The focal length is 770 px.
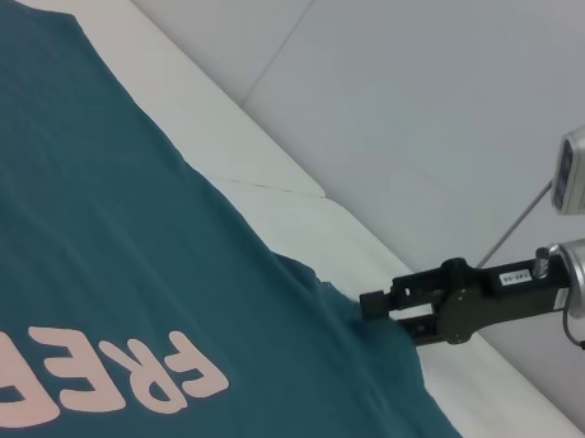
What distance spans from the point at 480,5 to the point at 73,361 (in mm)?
661

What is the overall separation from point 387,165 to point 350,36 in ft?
0.544

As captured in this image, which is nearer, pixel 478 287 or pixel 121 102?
pixel 478 287

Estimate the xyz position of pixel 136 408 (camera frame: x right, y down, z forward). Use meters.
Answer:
(-0.074, 0.090, 0.369)

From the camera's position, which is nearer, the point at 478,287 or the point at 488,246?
the point at 478,287

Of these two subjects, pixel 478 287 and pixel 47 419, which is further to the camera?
pixel 478 287

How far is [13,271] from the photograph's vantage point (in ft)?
1.294

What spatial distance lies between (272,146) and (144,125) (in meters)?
0.291

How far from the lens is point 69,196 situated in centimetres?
49.9

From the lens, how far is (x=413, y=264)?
2.960ft

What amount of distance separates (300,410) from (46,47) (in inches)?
16.51

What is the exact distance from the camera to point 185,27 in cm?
105.9

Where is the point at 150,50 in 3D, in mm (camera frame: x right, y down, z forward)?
(-173, -206, 950)

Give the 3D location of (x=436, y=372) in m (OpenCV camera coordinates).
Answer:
(0.125, 0.134, 0.674)

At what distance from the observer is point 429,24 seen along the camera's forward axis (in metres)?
0.892

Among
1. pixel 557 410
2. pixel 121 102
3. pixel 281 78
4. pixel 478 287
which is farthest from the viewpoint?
pixel 281 78

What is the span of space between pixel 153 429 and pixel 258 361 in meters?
0.126

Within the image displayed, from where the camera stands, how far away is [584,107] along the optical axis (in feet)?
2.666

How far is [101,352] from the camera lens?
0.386 meters

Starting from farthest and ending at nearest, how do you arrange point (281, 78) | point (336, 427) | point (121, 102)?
point (281, 78) > point (121, 102) > point (336, 427)

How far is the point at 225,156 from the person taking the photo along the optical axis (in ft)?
2.613

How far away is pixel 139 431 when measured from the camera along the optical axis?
35.7 centimetres

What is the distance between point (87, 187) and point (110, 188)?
0.076ft
